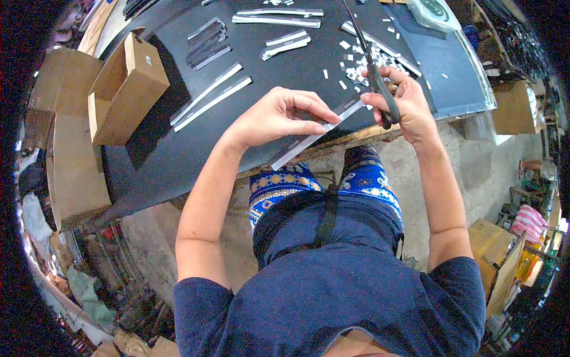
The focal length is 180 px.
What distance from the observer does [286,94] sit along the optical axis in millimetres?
209

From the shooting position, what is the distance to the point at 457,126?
978mm

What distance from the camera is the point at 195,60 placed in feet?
1.028

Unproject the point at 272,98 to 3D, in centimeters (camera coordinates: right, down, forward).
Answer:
(-2.8, -9.5, 20.6)

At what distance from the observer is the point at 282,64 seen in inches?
12.19

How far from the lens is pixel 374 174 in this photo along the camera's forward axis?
44.9 centimetres

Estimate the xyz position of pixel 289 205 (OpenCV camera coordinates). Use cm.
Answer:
(-1.2, 6.5, 40.2)

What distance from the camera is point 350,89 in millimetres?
309

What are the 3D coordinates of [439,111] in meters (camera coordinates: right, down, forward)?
(0.324, -0.144, 0.293)

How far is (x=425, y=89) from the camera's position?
28.9 cm

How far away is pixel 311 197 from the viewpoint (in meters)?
0.404

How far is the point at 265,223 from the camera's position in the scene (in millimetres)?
400
